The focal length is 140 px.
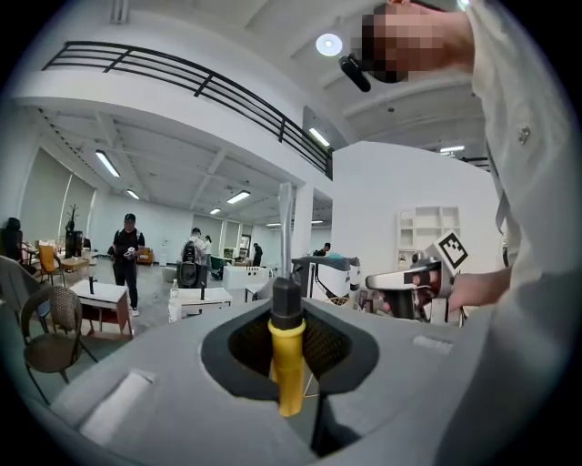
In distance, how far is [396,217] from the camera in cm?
206.5

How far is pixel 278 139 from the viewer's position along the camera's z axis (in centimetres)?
221.6

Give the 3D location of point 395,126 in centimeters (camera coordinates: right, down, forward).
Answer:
(410.0, -399.9, 369.0)

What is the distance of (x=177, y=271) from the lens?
8.978 ft

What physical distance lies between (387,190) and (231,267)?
472.1 centimetres

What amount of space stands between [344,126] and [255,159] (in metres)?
4.279

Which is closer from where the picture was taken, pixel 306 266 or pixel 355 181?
pixel 306 266

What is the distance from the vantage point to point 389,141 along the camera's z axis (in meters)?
4.075

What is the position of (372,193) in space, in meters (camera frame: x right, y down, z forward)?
(1.697, -0.744, 2.462)

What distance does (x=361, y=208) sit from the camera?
2601mm

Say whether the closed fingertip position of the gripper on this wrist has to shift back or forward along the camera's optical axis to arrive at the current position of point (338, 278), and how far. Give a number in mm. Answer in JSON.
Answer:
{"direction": "forward", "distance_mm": 1307}

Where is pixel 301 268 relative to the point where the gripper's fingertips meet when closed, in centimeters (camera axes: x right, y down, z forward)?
(15.7, 41.2, 154.1)

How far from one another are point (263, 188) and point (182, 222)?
3.957 m

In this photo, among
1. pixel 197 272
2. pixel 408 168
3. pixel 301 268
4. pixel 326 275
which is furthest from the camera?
pixel 197 272

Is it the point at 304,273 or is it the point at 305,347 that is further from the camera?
the point at 304,273

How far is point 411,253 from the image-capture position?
5.477ft

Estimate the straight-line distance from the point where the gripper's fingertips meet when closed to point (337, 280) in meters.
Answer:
1.496

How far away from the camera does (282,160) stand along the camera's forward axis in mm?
2055

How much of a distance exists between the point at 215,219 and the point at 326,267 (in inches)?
226.44

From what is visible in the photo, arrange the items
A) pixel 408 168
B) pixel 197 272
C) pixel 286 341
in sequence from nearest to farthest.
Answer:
pixel 286 341 < pixel 408 168 < pixel 197 272

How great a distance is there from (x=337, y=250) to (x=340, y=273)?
1495 millimetres

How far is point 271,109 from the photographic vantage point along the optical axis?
207.4cm

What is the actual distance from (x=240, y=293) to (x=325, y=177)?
12.499 feet

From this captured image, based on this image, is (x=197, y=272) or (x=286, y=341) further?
(x=197, y=272)

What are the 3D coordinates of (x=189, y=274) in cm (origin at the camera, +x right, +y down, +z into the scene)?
(-236.0, 106.1, 280.3)

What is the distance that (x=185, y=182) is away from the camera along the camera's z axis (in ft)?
10.205

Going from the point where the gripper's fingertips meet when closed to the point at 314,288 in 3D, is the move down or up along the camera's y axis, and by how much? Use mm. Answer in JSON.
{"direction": "down", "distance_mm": 618}
